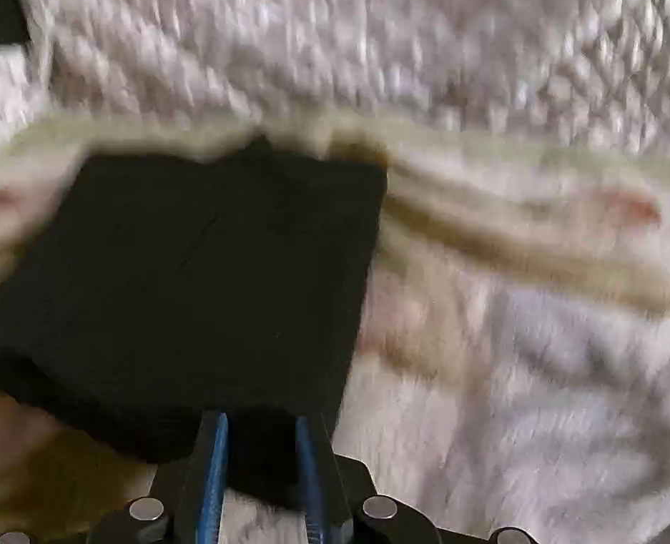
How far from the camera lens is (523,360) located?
0.536 ft

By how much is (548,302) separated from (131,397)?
0.18 metres

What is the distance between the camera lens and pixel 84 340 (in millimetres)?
133

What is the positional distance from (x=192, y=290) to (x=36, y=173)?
0.989ft

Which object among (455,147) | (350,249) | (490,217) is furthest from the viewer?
(455,147)

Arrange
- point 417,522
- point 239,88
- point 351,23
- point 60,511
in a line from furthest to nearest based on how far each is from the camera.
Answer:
1. point 239,88
2. point 351,23
3. point 60,511
4. point 417,522

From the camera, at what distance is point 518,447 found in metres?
0.13

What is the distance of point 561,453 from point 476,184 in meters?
0.20

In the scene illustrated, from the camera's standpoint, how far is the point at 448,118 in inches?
15.42

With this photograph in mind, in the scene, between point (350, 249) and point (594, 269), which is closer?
point (350, 249)

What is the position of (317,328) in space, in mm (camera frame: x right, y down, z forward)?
(-6, 19, 151)

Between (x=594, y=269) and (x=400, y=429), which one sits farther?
(x=594, y=269)

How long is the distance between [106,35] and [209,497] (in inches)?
19.95

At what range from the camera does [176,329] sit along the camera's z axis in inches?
5.56

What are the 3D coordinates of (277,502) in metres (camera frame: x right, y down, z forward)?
(-0.016, 0.070, 0.121)

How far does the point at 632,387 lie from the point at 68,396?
0.22 metres

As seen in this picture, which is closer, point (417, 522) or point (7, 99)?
point (417, 522)

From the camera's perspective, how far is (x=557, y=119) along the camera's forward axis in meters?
0.37

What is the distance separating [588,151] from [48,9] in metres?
0.59

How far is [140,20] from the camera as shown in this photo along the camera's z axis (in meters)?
0.39

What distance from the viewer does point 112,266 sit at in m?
0.17

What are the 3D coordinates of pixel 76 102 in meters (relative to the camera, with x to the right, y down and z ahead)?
(-0.313, -0.224, 0.454)

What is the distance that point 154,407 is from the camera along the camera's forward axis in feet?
0.39
